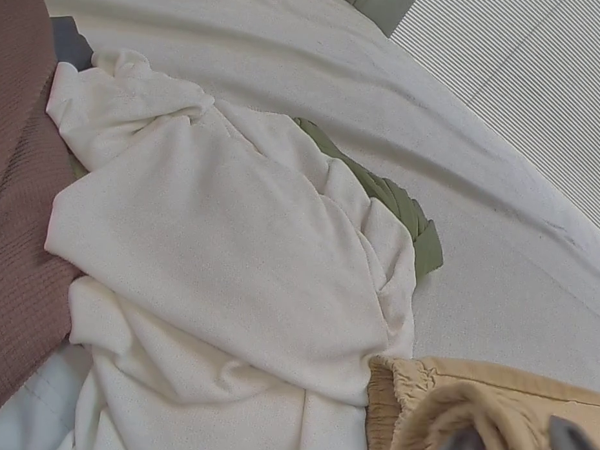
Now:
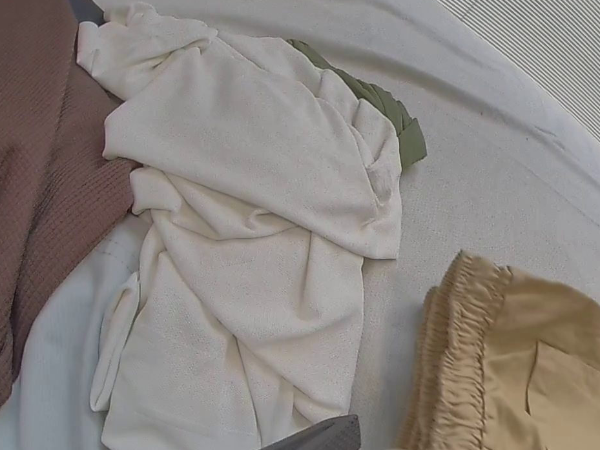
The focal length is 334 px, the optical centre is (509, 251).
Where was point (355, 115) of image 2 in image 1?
[365, 219]
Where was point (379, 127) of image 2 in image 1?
[393, 235]
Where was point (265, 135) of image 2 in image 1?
[250, 246]
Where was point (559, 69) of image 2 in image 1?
[562, 160]
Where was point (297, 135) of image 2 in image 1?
[292, 248]
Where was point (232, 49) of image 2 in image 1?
[227, 123]
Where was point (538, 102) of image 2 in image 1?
[545, 195]
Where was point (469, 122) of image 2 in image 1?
[483, 220]
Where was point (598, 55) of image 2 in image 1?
out of view
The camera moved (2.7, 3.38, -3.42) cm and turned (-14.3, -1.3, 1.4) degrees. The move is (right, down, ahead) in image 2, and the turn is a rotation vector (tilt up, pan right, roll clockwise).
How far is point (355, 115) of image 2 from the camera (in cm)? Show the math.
In image 1: (365, 219)
Lens distortion: too large to triangulate
Depth ≈ 22.0 cm
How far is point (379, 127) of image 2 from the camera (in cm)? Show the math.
In image 1: (393, 235)
Lens distortion: too large to triangulate
Depth ≈ 22.8 cm
